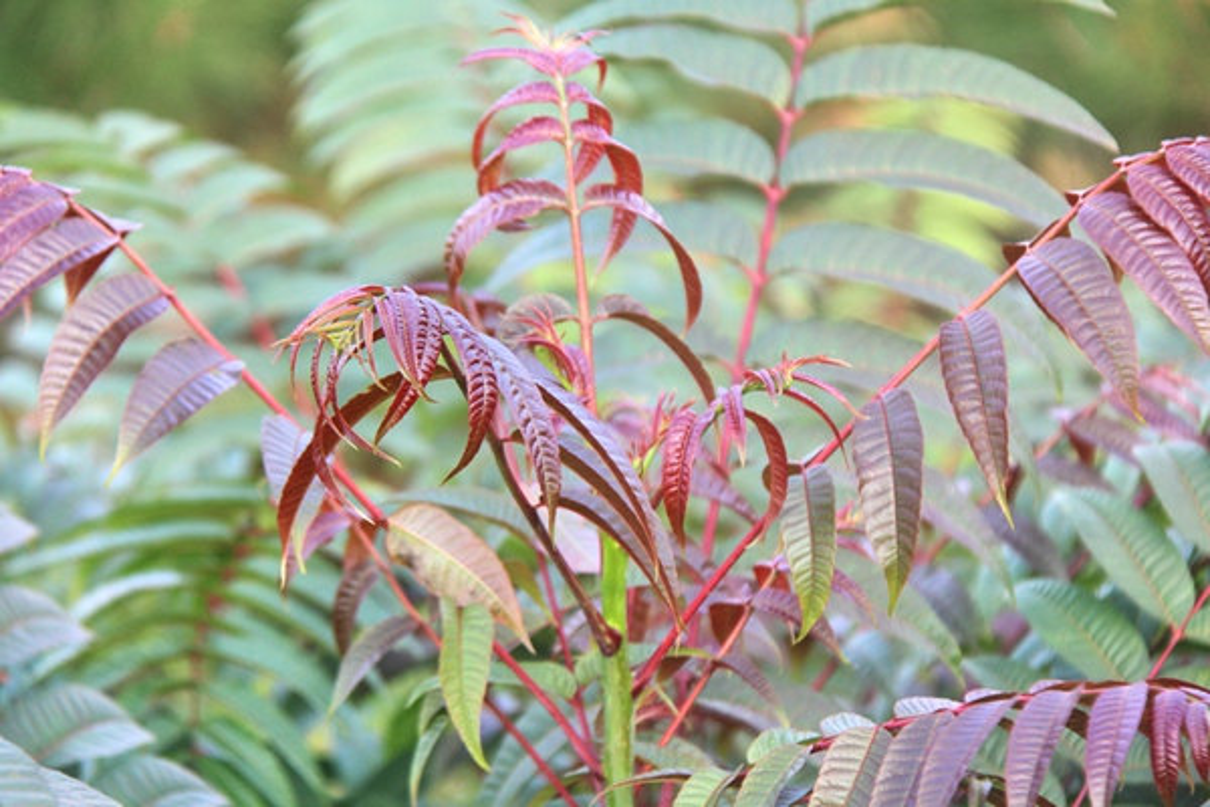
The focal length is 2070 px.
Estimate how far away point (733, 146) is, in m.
0.822
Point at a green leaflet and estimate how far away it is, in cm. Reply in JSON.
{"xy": [946, 81], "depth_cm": 79.0}
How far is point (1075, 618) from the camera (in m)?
0.719
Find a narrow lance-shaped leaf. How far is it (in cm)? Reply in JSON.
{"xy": [890, 483], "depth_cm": 57.9}
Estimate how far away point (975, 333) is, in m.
0.597
